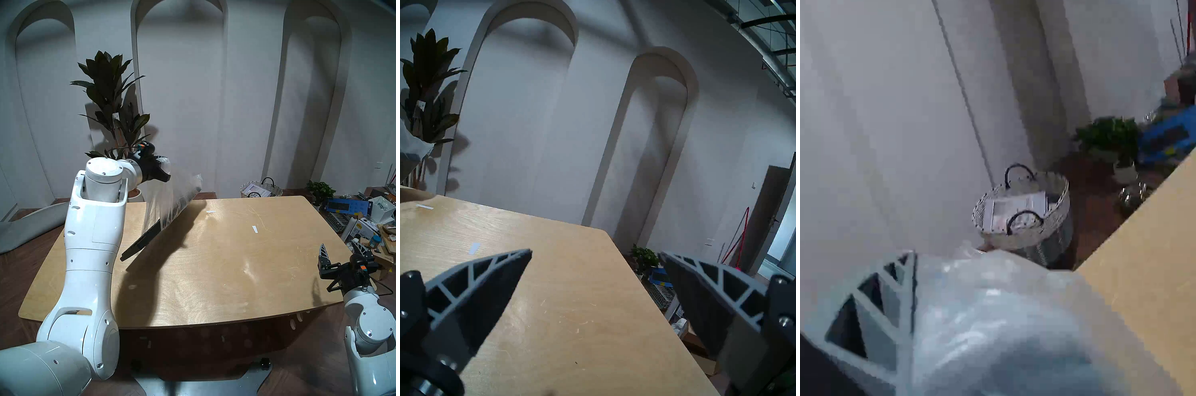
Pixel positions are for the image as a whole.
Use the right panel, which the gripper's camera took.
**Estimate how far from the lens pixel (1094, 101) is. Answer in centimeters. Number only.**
230.9

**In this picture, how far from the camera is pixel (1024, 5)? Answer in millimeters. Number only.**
2092

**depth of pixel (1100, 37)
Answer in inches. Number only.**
88.9

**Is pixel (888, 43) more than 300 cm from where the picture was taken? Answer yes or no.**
No.

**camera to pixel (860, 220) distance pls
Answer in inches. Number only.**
66.9

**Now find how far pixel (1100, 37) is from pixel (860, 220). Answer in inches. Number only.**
65.8

